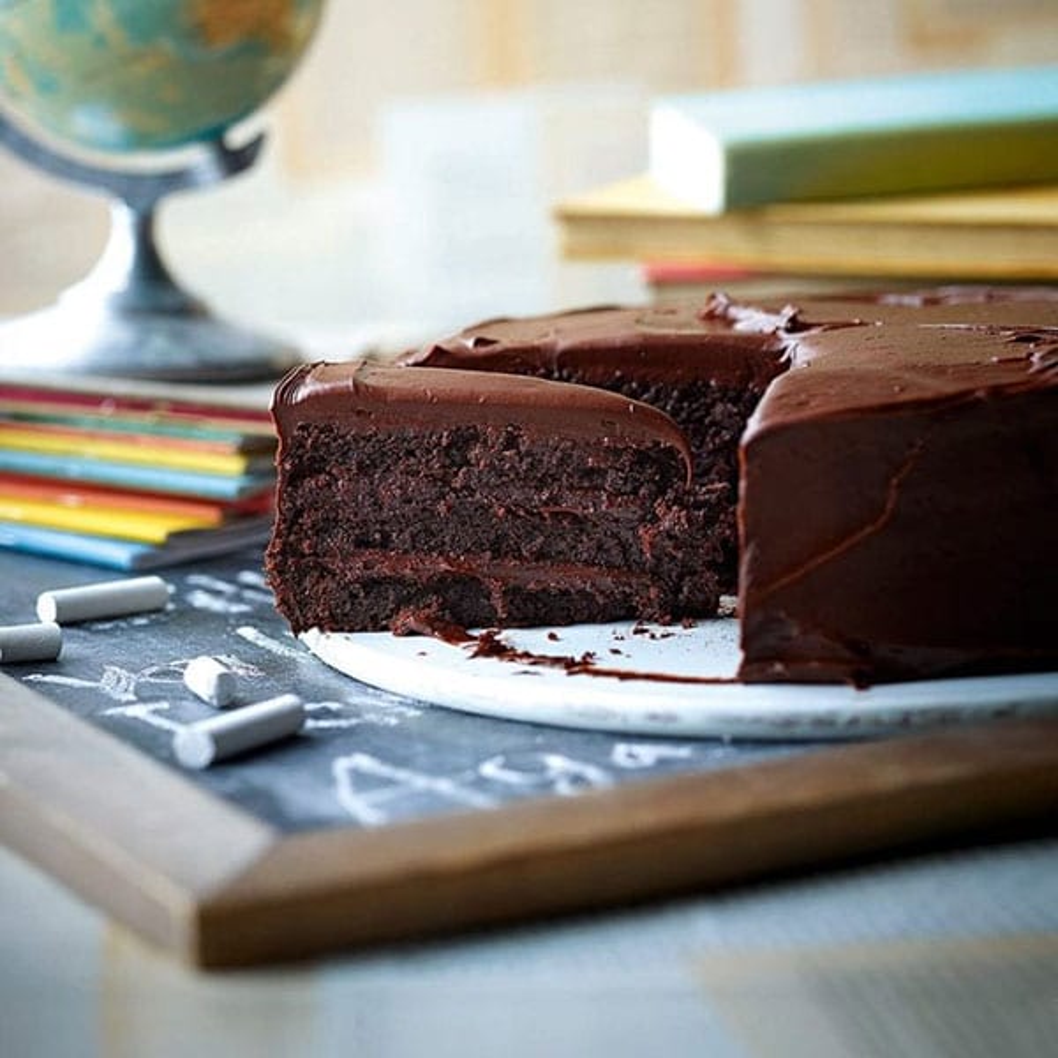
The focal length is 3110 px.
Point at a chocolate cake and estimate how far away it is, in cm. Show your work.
Location: (478, 503)
Opposite edges: (281, 485), (711, 528)
Size in the image = sqrt((711 - 281)^2 + (528 - 485)^2) = 432 px
Real size ≈ 11.3 cm
Distance from the camera = focal length * real size / size in the image = 3110 * 11.3 / 432 = 81.3 cm
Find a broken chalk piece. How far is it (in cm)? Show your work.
Location: (103, 600)
Opposite edges: (37, 609), (168, 591)
Size in the image = sqrt((168 - 37)^2 + (609 - 591)^2) = 132 px
Real size ≈ 3.6 cm
Distance from the camera = focal length * real size / size in the image = 3110 * 3.6 / 132 = 84.8 cm
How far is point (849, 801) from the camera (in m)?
0.684
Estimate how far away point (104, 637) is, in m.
0.829
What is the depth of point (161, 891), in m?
0.641
